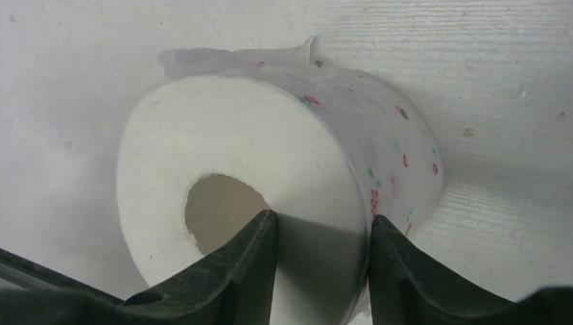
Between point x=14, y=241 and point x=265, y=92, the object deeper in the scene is point x=14, y=241.
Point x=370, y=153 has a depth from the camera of 14.0 cm.
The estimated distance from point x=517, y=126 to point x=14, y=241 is 50.4 cm.
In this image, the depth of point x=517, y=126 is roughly 19.5 cm.
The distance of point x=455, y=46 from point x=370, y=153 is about 10.2 cm.
